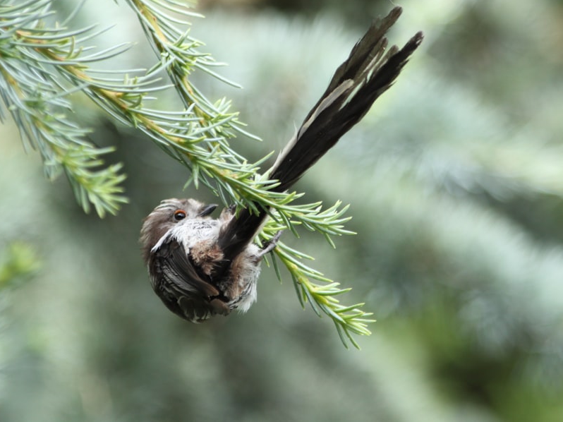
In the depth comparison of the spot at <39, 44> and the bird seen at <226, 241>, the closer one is the spot at <39, 44>.
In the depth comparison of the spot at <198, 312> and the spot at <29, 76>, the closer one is the spot at <29, 76>.
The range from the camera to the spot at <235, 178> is 9.1 in.
